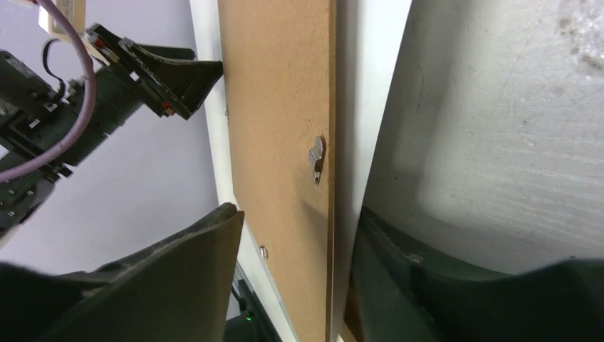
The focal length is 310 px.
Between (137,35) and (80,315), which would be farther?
(137,35)

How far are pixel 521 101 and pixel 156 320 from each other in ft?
0.353

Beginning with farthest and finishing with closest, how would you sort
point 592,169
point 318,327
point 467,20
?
point 318,327, point 467,20, point 592,169

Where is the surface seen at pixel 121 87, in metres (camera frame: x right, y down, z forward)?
(-0.190, -0.088, 0.327)

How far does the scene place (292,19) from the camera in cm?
13.7

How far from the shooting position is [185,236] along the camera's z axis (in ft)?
0.324

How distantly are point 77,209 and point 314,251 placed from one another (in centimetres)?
61.3

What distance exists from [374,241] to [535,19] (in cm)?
7.5

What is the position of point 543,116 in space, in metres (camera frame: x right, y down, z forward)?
(0.066, -0.015, 0.082)

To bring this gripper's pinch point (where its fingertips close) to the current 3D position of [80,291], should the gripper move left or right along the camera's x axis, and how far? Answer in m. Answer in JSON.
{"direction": "left", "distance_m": 0.028}

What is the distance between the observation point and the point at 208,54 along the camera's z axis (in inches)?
19.09

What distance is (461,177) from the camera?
0.109m

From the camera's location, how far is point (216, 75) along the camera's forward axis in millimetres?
376

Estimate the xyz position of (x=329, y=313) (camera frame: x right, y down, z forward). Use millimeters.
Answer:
(13, 63, 135)

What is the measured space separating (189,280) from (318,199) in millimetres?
64

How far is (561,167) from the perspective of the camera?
8.1cm

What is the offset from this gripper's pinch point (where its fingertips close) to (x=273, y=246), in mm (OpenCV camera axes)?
(-15, 36, 72)

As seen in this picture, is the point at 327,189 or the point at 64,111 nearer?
the point at 327,189

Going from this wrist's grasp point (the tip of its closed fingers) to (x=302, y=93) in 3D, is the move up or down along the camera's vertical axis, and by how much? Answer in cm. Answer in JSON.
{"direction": "up", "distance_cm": 5.1}

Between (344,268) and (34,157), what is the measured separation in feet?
1.078

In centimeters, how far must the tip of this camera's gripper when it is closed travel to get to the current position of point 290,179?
1.9

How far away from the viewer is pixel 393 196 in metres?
0.144

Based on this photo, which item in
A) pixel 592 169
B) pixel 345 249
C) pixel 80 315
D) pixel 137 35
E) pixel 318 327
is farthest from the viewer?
pixel 137 35

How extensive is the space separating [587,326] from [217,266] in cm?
9.3

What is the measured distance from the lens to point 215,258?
3.93 inches

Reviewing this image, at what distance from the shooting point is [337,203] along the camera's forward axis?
0.403 ft

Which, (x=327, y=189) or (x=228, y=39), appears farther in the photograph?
(x=228, y=39)
